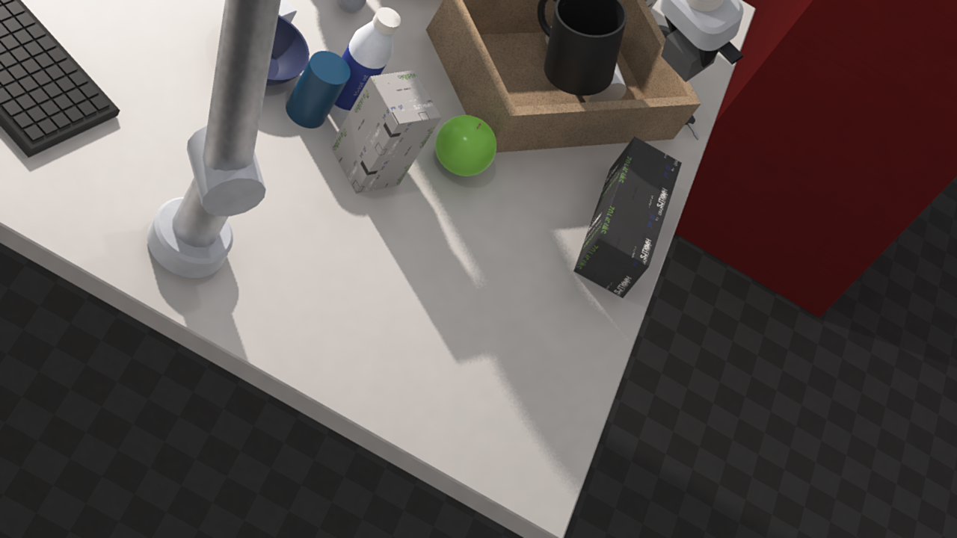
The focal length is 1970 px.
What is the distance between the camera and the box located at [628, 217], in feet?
The box located at [628, 217] is at a depth of 7.8 ft.
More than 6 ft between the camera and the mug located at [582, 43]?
yes
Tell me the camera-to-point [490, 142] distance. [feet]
Point [490, 142] is at a depth of 7.8 ft.
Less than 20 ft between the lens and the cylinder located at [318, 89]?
yes
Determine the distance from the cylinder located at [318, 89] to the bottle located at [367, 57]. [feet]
The straight-line distance between the cylinder located at [318, 89] and the bottle located at [367, 57] is 0.2 ft.
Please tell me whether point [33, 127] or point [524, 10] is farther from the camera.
Between point [33, 127] and point [524, 10], the one lying at greater depth is point [524, 10].
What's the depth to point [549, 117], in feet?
The camera is separated from point [549, 117] by 8.0 ft.
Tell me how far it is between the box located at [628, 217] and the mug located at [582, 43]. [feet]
Going straight from the box located at [628, 217] to the mug located at [582, 43] covers 0.7 ft.
